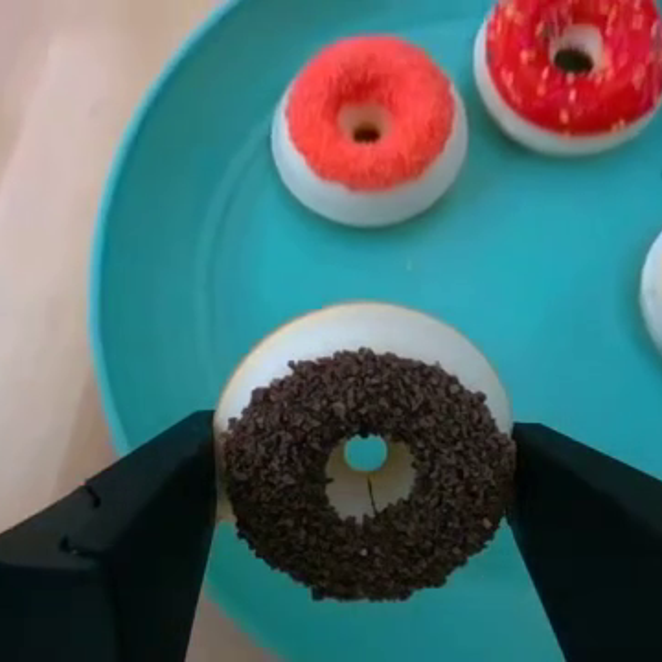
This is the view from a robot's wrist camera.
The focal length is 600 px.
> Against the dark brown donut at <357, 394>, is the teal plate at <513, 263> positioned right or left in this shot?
Right.
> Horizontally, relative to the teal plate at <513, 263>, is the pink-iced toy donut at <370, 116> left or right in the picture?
Left.
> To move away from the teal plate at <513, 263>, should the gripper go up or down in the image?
Down.
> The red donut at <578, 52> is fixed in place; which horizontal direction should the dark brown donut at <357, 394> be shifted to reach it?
Right.
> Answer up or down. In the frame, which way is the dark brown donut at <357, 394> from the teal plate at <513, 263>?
Down.
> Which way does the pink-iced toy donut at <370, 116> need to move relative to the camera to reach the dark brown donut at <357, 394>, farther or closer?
Closer.
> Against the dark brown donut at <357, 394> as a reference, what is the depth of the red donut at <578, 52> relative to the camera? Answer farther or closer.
Farther.
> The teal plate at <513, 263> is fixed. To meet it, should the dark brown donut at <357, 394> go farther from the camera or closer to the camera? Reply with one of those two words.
Farther.
